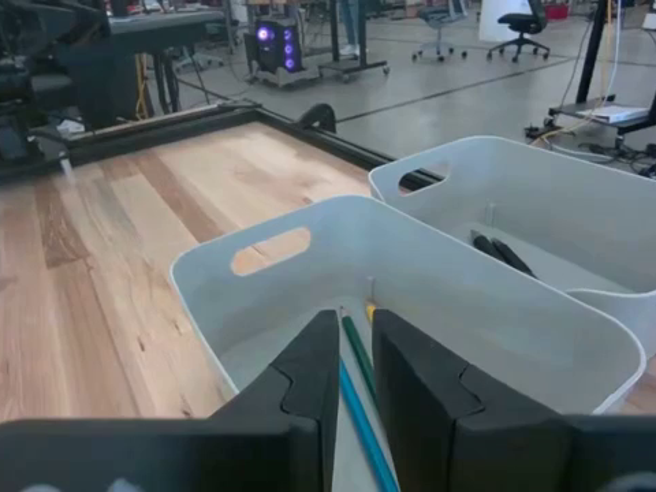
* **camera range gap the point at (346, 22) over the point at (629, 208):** 474.4 centimeters.
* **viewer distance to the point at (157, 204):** 50.1 centimeters.
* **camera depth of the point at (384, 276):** 32.8 centimeters.
